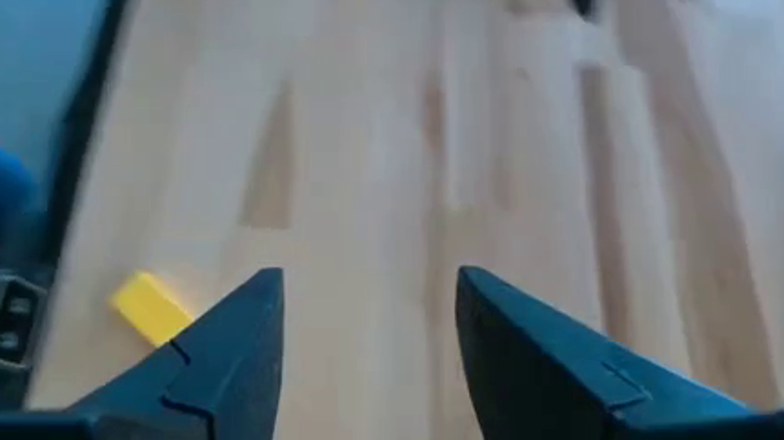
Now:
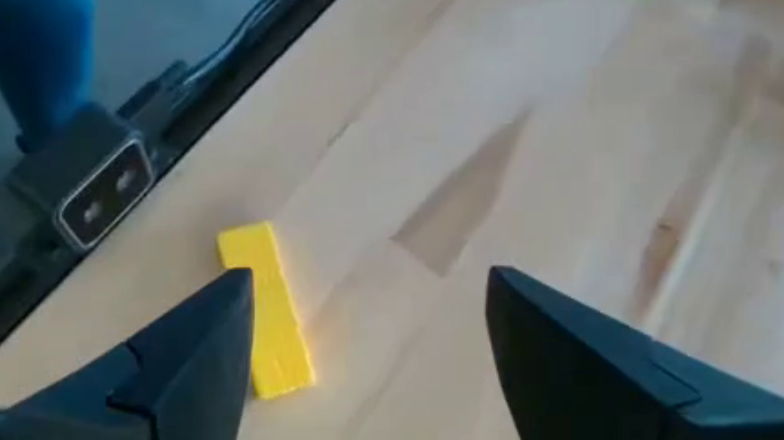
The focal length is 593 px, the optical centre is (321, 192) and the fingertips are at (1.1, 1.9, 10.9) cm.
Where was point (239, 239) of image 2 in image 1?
[128, 295]
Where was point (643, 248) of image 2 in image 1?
[420, 123]
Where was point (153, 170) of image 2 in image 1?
[43, 287]
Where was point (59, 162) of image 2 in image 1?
out of view
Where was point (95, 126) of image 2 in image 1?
out of view
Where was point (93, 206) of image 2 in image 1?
[8, 336]
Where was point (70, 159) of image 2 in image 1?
out of view
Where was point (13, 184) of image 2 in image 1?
out of view
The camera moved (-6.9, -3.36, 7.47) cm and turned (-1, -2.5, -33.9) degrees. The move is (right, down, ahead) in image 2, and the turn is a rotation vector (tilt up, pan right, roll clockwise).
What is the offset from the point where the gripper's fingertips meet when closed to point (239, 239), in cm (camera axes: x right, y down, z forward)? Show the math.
Match in image 1: (128, 295)
Lens distortion: small
With the camera's turn undone = (128, 295) rotated by (1, 2.5, 33.9) degrees = (134, 168)
Disparity in x = 134 - 239 = -105 px
Pixels from centre = 134 - 321 = -187 px
Depth = (focal length * move right - pixels from centre * move ahead) / disparity = (593 * (-6.9) - (-187) * 7.47) / (-105) = (-4091.7 - (-1396.89)) / (-105) = -2694.81 / (-105) = 25.7 cm
Right of the camera = (x - centre x) * depth / focal length = (239 - 321) * 25.7 / 593 = -3.6 cm
Down from the camera = (y - centre y) * depth / focal length = (239 - 192) * 25.7 / 593 = 2.0 cm
From the fingertips = (right, down, depth) - fingertips = (-3.6, 2.0, 25.7) - (1.1, 1.9, 10.9) = (-4.7, 0.1, 14.8) cm
Between the fingers? no
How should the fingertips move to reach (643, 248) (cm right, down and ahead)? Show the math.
Match in image 1: (420, 123)
Lens distortion: small
With the camera's turn undone = (420, 123) rotated by (1, 2.5, 33.9) degrees = (470, 188)
Disparity in x = 470 - 643 = -173 px
Pixels from centre = 470 - 321 = 149 px
Depth = (focal length * move right - pixels from centre * move ahead) / disparity = (593 * (-6.9) - 149 * 7.47) / (-173) = (-4091.7 - 1113.03) / (-173) = -5204.73 / (-173) = 30.1 cm
Right of the camera ≈ 16.5 cm
Down from the camera ≈ 2.8 cm
From the fingertips = (right, down, depth) - fingertips = (16.5, 2.8, 30.1) - (1.1, 1.9, 10.9) = (15.4, 0.9, 19.2) cm
Between the fingers? no
